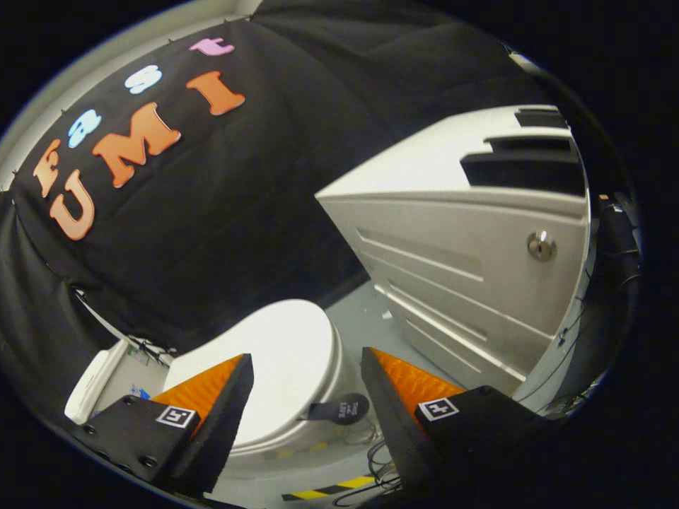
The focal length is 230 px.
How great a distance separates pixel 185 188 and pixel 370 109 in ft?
2.57

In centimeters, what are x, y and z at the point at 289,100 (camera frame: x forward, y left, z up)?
(63.6, 15.3, 65.9)

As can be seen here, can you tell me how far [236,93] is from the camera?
22.34 inches

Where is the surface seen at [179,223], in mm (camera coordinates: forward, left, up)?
(652, 558, 133)

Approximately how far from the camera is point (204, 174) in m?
0.64

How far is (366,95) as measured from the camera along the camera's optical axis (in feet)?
2.27

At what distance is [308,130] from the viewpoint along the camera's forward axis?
0.70m

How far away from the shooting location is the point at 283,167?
0.72m

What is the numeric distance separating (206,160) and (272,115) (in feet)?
0.99

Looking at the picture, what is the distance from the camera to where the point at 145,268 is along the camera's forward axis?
646mm

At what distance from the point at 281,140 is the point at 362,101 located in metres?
0.39

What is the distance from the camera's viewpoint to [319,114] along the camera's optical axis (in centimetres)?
68.9

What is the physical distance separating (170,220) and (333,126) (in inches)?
28.21

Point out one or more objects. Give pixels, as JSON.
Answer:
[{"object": "grey cabinet", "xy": [467, 282]}, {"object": "white toilet lid", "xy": [288, 360]}, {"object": "round metal lock", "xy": [542, 246]}]

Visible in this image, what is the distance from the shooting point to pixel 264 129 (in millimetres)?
654
